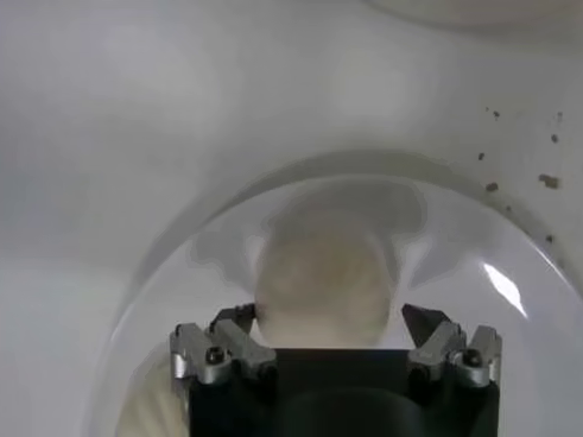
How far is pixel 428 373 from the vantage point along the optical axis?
146mm

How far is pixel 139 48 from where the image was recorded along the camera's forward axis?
255 millimetres

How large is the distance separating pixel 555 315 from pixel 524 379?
0.047 m

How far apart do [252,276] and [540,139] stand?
0.215 m

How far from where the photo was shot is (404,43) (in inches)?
10.13

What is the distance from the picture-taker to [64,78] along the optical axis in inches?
9.99

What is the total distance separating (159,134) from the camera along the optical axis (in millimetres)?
253

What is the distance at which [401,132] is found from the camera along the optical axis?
255 millimetres

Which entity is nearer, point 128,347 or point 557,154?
point 128,347

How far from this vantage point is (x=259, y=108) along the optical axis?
255 millimetres

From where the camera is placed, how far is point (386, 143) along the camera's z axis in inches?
10.04

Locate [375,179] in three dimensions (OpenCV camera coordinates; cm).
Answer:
(5.1, -2.3, 23.1)

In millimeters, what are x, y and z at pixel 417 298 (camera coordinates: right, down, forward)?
(81, 52, 246)

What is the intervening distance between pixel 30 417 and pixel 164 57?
240 mm

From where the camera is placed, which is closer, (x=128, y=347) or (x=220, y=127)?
(x=128, y=347)

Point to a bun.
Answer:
[319,285]

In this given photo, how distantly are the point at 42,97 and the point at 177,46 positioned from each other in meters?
0.091

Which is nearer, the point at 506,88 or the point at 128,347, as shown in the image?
the point at 128,347
